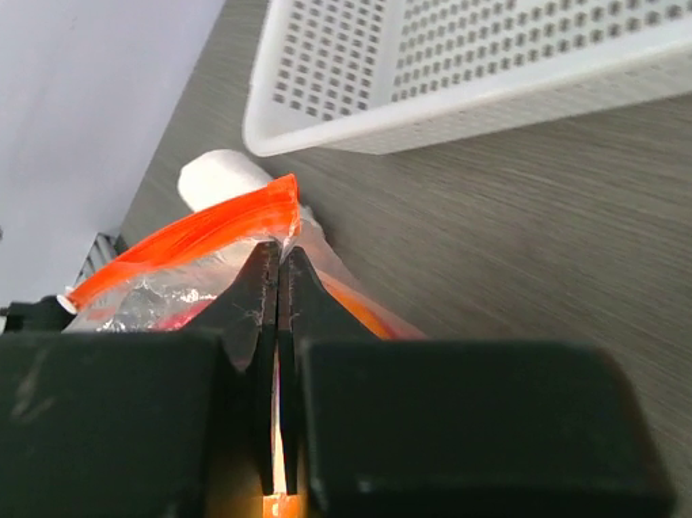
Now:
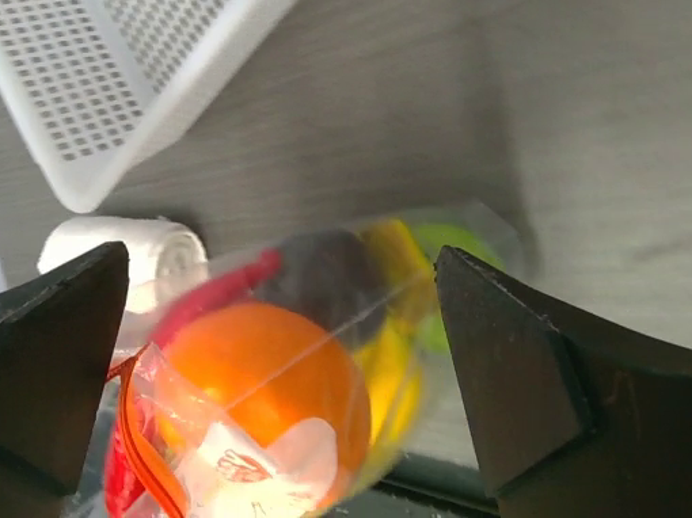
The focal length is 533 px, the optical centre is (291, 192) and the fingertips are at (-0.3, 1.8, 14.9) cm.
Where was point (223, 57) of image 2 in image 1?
[492, 106]
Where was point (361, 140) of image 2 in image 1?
[563, 290]
